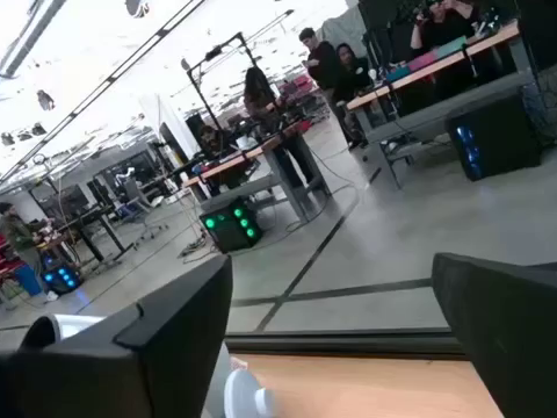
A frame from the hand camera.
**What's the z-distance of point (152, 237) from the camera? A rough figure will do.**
roughly 5.35 m

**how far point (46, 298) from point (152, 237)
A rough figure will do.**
roughly 1.56 m

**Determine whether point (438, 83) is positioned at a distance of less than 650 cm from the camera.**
yes

